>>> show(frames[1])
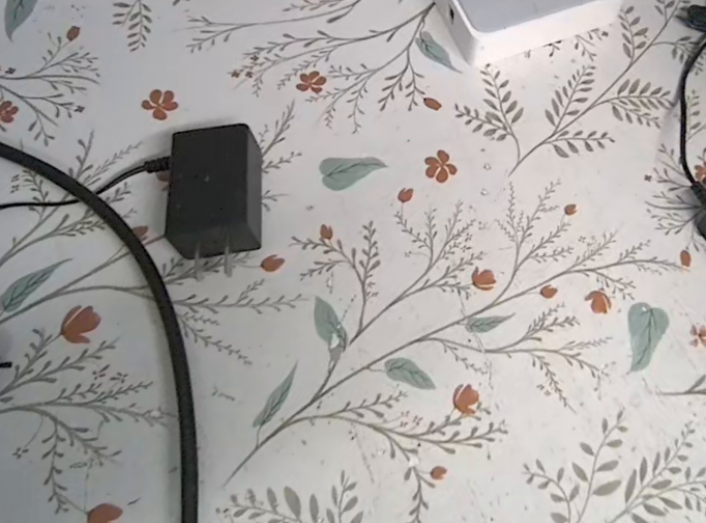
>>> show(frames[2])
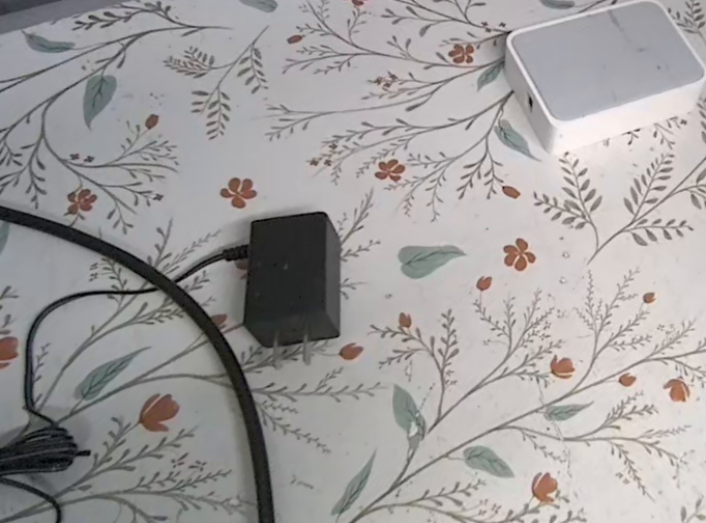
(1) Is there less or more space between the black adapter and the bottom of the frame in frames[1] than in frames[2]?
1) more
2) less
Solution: 1
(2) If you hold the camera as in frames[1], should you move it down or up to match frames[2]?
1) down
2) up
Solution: 2
